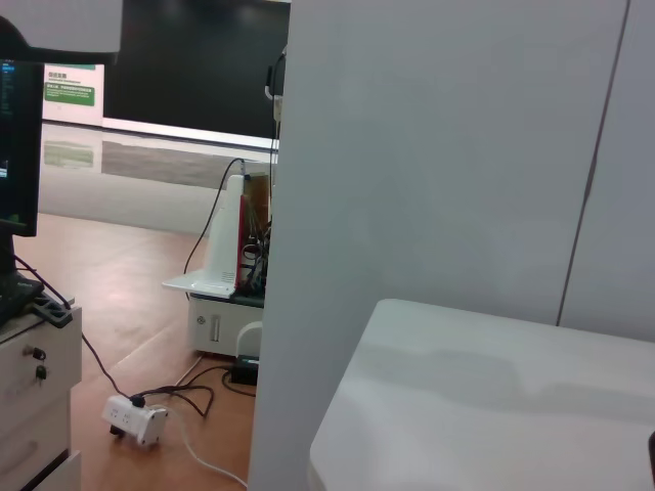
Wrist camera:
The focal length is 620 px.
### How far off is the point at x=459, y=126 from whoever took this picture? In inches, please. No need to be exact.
29 inches

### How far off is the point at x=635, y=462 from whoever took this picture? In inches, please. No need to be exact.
18 inches

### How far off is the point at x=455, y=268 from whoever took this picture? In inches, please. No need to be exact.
30 inches

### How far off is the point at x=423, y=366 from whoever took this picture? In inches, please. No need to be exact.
22 inches

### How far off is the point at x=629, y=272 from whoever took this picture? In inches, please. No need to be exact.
29 inches

